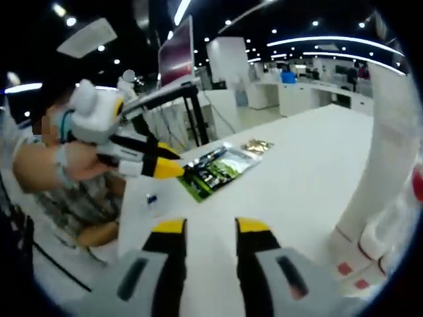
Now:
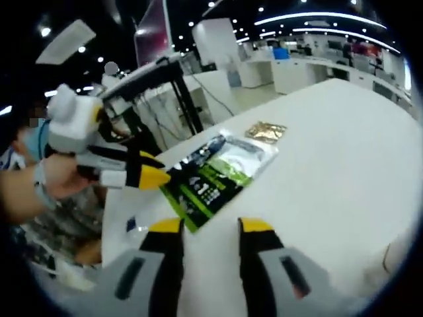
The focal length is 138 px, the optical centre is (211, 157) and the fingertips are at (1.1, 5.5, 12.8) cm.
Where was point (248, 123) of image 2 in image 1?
[245, 139]
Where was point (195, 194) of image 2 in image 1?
[203, 181]
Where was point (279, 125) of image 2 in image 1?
[268, 142]
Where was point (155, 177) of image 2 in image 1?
[170, 169]
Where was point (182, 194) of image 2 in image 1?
[193, 181]
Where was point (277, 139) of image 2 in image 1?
[264, 151]
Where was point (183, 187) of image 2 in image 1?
[195, 177]
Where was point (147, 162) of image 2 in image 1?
[163, 154]
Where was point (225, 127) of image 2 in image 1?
[227, 140]
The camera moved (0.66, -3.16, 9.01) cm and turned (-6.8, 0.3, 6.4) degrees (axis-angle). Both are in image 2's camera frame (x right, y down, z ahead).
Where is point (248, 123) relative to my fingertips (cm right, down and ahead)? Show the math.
Same point in image 1: (245, 139)
Lens distortion: small
Corrected for the turn = (245, 139) rotated by (6.8, -0.3, -6.4) degrees = (242, 118)
Parallax in x = 242 − 248 = -6 px, too small to triangulate
Depth by eye ≈ 27.6 cm
Right of the camera ≈ 7.6 cm
Down from the camera ≈ -7.2 cm
From the fingertips = (right, down, depth) − fingertips = (7.6, -7.2, 27.6) − (1.1, 5.5, 12.8) = (6.5, -12.7, 14.8) cm
If I closed now, would that point be between the fingertips? no
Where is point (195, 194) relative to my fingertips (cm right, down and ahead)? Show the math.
Same point in image 1: (203, 181)
Lens distortion: small
Corrected for the turn = (203, 181) rotated by (6.8, -0.3, -6.4) degrees = (204, 165)
Parallax in y = 165 − 194 = -29 px
Pixels from centre = 165 − 157 = 8 px
Depth = (focal length × move down − pixels from centre × move ahead) / parallax = (138 × (-3.16) − 8 × 9.01) / (-29) = (-436.08 − 72.08) / (-29) = -508.16 / (-29) = 17.5 cm
Right of the camera = (x − centre x) × depth / focal length = (195 − 211) × 17.5 / 138 = -2.0 cm
Down from the camera = (y − centre y) × depth / focal length = (194 − 157) × 17.5 / 138 = 4.7 cm
From the fingertips = (right, down, depth) − fingertips = (-2.0, 4.7, 17.5) − (1.1, 5.5, 12.8) = (-3.1, -0.8, 4.7) cm
If I closed now, would that point be between the fingertips? no
